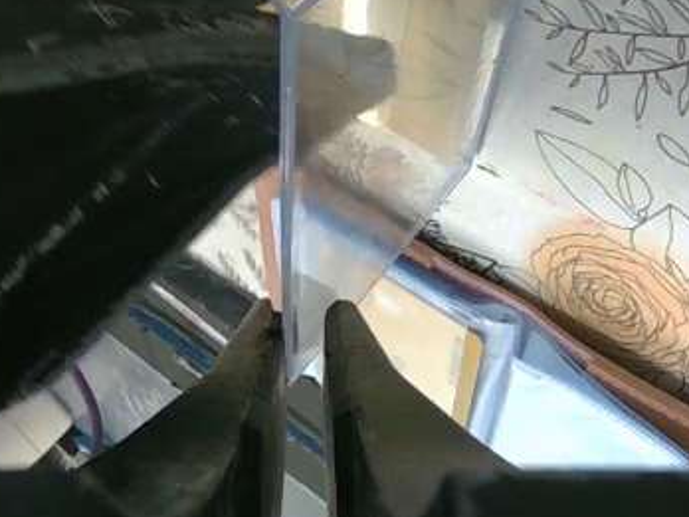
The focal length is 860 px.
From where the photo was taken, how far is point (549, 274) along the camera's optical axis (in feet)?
0.626

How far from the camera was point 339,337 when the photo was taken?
0.395 ft

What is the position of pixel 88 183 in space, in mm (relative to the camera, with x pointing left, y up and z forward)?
(34, 10, 110)

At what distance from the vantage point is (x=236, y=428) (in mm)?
88

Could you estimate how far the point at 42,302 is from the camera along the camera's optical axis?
11.5 cm

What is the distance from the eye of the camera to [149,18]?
100 millimetres

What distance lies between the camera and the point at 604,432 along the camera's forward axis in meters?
0.195

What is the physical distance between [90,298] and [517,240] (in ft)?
0.333

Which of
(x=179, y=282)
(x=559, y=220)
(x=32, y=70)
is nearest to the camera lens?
(x=32, y=70)

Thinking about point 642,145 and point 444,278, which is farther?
point 444,278

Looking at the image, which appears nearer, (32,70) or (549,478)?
(549,478)

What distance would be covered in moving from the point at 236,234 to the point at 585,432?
132mm

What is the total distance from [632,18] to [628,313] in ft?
0.236

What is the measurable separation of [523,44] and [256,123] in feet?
0.176

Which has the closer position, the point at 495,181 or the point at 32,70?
the point at 32,70

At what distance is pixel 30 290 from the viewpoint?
112 millimetres

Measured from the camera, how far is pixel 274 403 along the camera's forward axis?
9.7 cm

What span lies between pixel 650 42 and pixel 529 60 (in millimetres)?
23

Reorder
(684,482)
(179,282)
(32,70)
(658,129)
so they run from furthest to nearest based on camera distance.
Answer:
1. (179,282)
2. (658,129)
3. (32,70)
4. (684,482)

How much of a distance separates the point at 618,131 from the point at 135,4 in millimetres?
88

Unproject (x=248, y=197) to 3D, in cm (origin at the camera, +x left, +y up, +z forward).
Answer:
(2.9, 1.9, 25.9)

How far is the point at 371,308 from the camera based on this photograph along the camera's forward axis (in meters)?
0.230

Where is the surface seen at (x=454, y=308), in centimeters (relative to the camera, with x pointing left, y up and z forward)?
(-2.6, -1.1, 20.6)
